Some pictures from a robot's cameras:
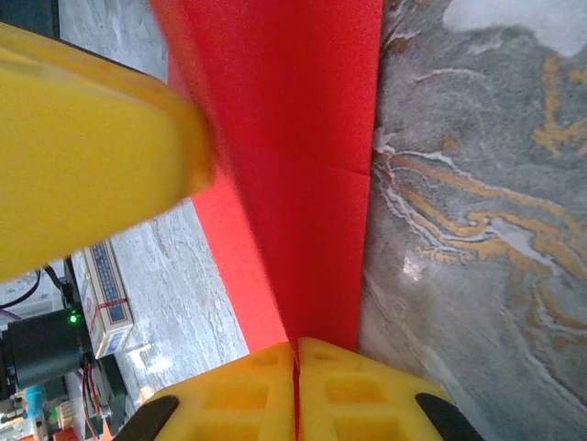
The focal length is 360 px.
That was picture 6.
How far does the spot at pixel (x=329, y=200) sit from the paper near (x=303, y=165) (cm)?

approx. 1.0 cm

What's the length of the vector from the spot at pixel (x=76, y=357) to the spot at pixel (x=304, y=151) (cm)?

approx. 36.1 cm

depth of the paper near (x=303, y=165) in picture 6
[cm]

approx. 7.9 cm

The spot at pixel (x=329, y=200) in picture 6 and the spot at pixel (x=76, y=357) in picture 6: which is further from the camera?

the spot at pixel (x=76, y=357) in picture 6

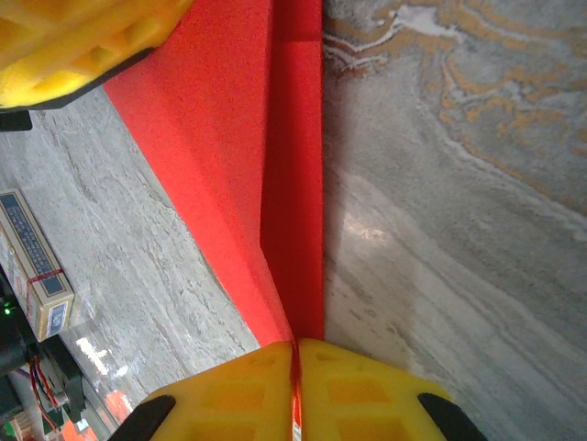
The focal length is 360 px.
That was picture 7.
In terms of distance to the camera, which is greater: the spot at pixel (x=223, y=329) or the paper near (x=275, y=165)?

the spot at pixel (x=223, y=329)

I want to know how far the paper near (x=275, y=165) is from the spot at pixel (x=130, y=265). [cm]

approx. 10.5 cm

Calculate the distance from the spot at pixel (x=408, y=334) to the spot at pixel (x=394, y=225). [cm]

approx. 2.3 cm

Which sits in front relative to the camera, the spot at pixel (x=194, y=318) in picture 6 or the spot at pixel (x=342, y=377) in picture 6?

the spot at pixel (x=342, y=377) in picture 6

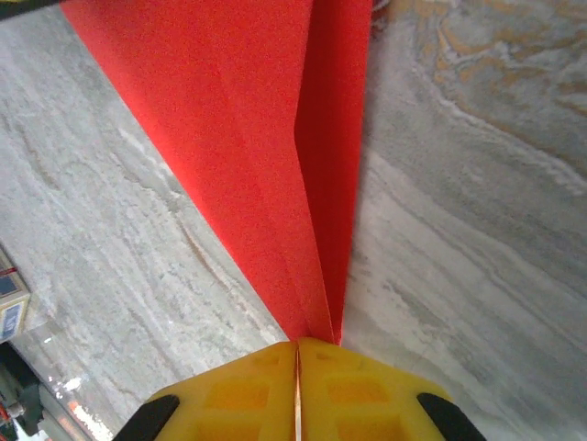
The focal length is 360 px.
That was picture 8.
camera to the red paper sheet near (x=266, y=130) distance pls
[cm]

approx. 8.2 cm

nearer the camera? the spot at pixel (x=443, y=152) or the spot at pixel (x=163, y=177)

the spot at pixel (x=443, y=152)

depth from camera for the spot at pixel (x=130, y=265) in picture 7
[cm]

approx. 15.3 cm

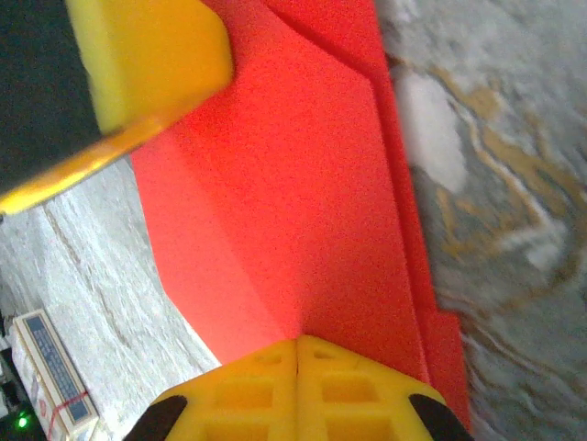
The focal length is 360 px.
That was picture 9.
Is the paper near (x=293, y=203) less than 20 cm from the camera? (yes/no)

yes

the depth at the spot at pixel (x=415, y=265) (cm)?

approx. 6.8 cm

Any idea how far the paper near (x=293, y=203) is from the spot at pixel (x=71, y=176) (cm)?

approx. 5.1 cm

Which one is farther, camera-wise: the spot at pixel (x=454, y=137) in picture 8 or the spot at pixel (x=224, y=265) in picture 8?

the spot at pixel (x=224, y=265) in picture 8

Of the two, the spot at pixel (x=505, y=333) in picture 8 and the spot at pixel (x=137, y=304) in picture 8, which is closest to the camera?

the spot at pixel (x=505, y=333) in picture 8

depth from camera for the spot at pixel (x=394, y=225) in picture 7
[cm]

approx. 6.7 cm

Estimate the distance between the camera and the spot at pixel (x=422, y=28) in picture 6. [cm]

approx. 6.2 cm

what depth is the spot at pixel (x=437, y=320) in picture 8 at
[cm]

approx. 7.4 cm

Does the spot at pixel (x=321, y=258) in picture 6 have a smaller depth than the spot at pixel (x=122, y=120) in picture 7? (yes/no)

yes

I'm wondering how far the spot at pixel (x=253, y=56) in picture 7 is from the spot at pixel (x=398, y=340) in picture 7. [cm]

approx. 6.5 cm

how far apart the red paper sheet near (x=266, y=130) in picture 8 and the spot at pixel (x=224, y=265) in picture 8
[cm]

approx. 4.4 cm

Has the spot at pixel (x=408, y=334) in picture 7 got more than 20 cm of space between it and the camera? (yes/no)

no

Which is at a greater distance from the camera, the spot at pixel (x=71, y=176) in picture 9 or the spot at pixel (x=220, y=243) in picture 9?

the spot at pixel (x=220, y=243) in picture 9

